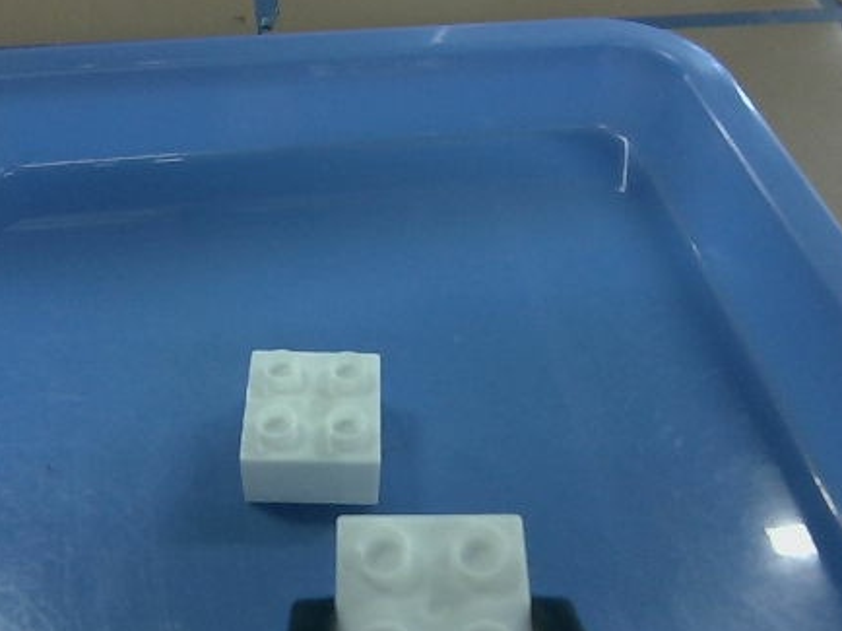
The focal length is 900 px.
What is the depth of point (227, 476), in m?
0.22
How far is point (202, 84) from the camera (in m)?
0.29
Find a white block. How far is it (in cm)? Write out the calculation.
Pixel: (431, 587)
Edges: (338, 623), (528, 619)
Span in the image = √((528 - 338)² + (623 - 619)²) = 190 px
Physical span ≈ 2.9 cm
Depth = focal length · physical span / span in the image = 900 · 2.9 / 190 = 13.7 cm
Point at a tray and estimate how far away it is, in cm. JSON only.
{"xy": [4, 554], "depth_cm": 20.6}
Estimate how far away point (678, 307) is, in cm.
26.3
